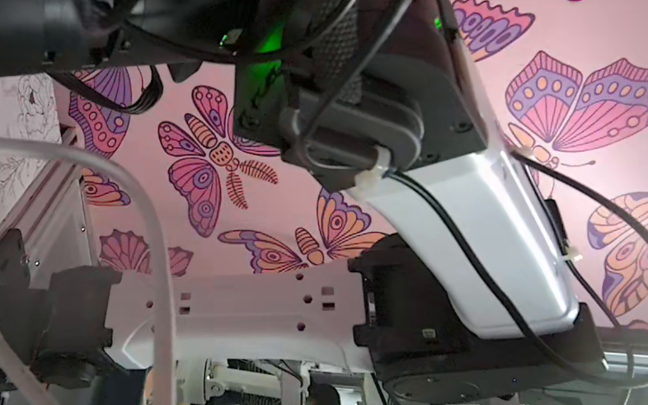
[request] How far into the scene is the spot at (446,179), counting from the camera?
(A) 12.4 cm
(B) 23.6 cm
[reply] (B) 23.6 cm
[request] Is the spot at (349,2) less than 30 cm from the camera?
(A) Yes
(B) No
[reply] (A) Yes
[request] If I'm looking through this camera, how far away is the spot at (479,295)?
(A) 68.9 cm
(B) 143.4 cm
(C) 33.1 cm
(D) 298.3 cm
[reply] (C) 33.1 cm
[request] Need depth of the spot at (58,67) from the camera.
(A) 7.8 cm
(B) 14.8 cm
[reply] (B) 14.8 cm
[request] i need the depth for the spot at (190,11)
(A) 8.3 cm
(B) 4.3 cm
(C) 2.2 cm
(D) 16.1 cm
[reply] (D) 16.1 cm
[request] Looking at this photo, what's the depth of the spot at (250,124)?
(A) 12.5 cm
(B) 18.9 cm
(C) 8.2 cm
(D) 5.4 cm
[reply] (B) 18.9 cm
